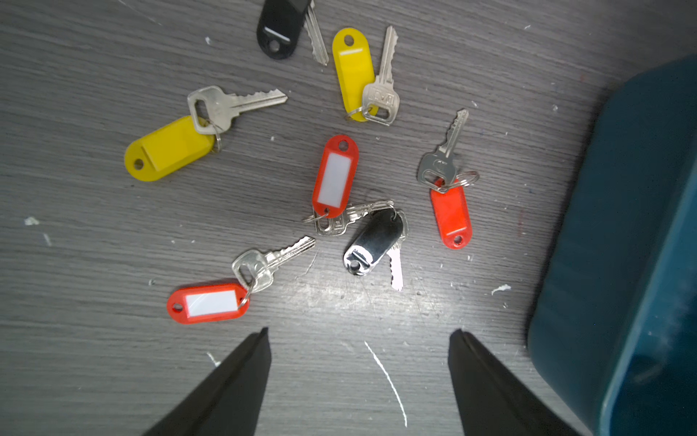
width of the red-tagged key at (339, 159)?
2.1 centimeters

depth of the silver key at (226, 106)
13.8 centimeters

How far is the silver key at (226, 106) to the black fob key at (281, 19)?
5.5 centimeters

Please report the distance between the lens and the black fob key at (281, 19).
13.5 centimeters

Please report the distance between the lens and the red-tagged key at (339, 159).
14.9 centimeters

